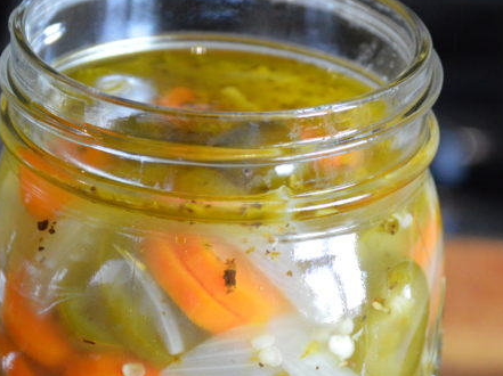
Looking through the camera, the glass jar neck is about 356 millimetres away.
